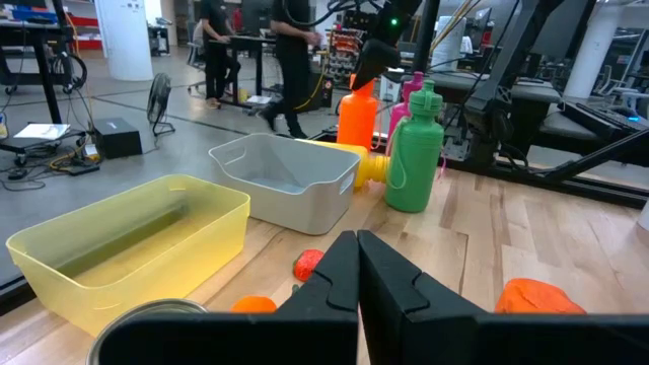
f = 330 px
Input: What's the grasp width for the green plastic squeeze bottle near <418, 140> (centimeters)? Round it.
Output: Something like 7 cm.
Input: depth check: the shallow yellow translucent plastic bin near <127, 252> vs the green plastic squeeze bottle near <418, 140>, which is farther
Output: The green plastic squeeze bottle.
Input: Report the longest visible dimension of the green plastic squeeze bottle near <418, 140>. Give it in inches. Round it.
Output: It's 8 in long.
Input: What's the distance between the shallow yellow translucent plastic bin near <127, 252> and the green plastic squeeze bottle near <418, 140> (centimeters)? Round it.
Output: 39 cm
